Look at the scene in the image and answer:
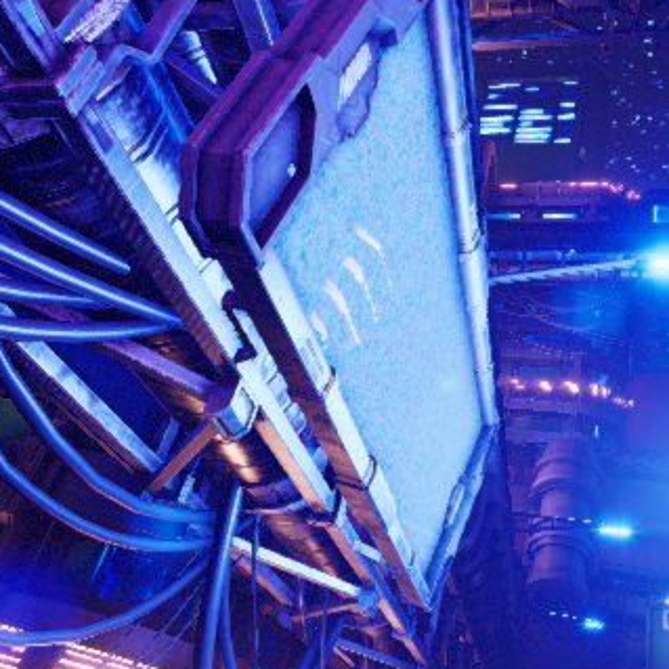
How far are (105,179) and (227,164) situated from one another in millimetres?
727

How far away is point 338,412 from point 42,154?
2449 mm

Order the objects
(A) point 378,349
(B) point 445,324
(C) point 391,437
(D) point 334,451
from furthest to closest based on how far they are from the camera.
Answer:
(B) point 445,324 > (C) point 391,437 > (A) point 378,349 > (D) point 334,451

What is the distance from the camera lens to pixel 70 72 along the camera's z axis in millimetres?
3351

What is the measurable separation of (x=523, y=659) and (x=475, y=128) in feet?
86.0

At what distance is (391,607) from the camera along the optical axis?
963 centimetres

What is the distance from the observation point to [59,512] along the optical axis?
18.1ft

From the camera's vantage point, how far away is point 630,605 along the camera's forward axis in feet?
92.7

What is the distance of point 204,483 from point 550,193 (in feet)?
189

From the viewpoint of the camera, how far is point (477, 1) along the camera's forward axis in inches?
619

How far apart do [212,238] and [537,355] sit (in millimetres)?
48934

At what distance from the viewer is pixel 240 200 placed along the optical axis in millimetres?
3455

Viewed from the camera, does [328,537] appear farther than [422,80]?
Yes

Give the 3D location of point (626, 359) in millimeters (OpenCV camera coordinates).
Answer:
(22880, 2106, 50822)

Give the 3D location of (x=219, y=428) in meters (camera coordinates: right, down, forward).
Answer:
(-0.86, 0.74, 5.15)

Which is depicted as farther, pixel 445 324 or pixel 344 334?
pixel 445 324

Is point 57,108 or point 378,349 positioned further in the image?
point 378,349

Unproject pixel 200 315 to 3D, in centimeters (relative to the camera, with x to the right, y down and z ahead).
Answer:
(-87, -10, 460)

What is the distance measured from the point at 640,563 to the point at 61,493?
28711mm

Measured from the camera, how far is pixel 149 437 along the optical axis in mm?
7891

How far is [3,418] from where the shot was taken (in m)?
16.3

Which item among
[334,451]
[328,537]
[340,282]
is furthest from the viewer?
[328,537]

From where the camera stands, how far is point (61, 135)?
11.9ft
